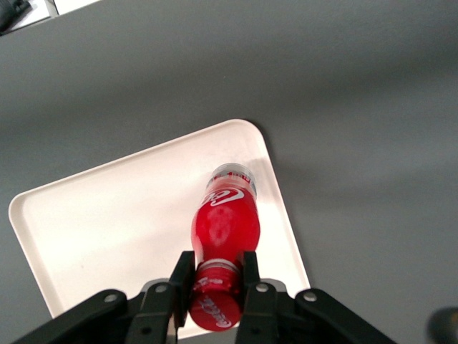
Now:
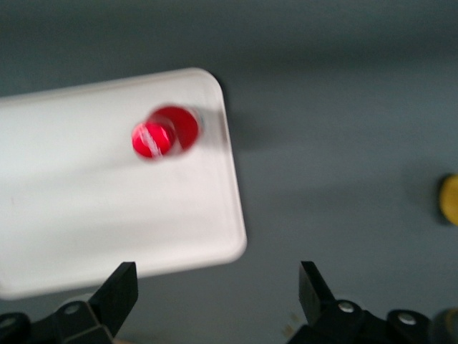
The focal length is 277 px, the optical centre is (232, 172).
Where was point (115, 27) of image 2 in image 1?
[153, 94]
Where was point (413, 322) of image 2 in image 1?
on the gripper
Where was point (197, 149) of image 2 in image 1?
hidden
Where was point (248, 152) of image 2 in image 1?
[301, 196]
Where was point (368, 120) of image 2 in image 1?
[438, 140]
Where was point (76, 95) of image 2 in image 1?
[126, 162]
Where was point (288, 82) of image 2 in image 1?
[333, 114]
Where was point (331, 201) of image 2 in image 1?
[406, 236]
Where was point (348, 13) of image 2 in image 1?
[391, 28]
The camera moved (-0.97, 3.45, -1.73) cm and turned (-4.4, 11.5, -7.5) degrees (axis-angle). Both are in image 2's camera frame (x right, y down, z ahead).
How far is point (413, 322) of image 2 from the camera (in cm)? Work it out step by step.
Match in image 1: it moves with the camera, so can't triangulate
Depth by eye ≈ 8.5 cm
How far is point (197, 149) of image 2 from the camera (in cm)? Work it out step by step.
Match in image 1: hidden, so can't triangulate
Depth by eye ≈ 37.0 cm
